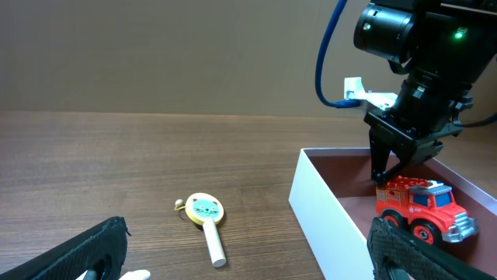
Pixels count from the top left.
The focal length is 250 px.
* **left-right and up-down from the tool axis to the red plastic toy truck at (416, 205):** 199 millimeters to the right / 128 millimeters down.
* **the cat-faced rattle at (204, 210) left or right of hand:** Left.
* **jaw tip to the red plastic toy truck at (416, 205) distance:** 287 millimeters.
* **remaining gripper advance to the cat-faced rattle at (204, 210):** 171 millimeters.
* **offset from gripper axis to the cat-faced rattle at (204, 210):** 56 millimeters to the left / 143 millimeters down.
